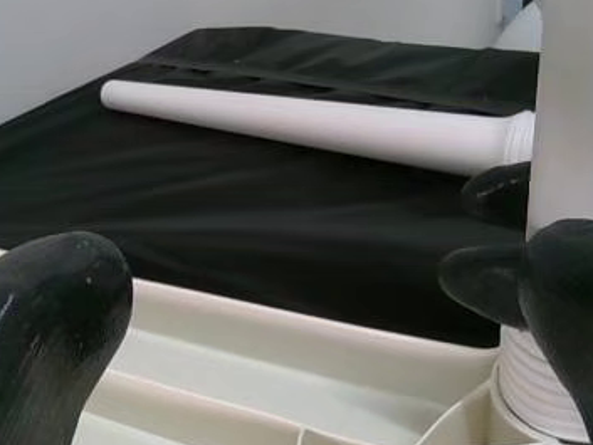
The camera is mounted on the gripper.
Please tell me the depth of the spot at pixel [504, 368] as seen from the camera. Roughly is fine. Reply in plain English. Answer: I'd say 0.25 m.
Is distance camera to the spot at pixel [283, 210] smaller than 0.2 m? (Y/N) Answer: N
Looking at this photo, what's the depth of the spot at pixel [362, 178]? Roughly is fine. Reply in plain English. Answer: Roughly 0.44 m.
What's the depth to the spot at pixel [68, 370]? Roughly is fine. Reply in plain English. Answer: The spot at pixel [68, 370] sits about 0.08 m away.
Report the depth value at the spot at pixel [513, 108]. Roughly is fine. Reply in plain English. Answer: The spot at pixel [513, 108] sits about 0.50 m away.
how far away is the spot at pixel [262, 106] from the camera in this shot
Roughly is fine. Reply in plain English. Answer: The depth is 0.50 m.
